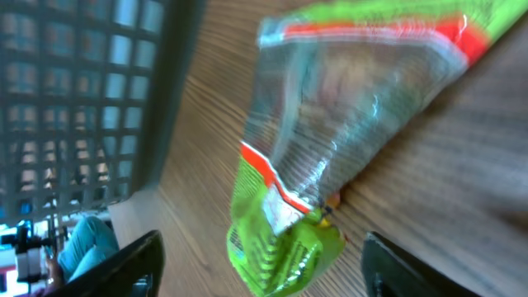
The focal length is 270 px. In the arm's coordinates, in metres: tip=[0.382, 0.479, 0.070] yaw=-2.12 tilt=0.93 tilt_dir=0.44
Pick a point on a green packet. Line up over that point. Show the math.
Green packet: at (360, 60)
Going straight down, the gripper lands at: (281, 239)
Gap right in the picture ≈ 0.018 m
Gap up in the picture ≈ 0.070 m
Picture right, in the arm's axes = (cos(yaw), sin(yaw)) = (cos(-2.12), sin(-2.12)) = (-0.522, -0.853)
Picture up, in the arm's axes = (-sin(yaw), cos(yaw)) = (0.853, -0.522)
Move = gap right * picture right + gap up * picture up = 0.018 * (-0.522, -0.853) + 0.070 * (0.853, -0.522) = (0.050, -0.052) m
New position = tip + move = (0.382, 0.479) + (0.050, -0.052) = (0.432, 0.427) m
Distance to move = sqrt(0.050^2 + (-0.052)^2) = 0.072 m
Lined up before moving (within 0.02 m)? 0.072 >= 0.02, so no
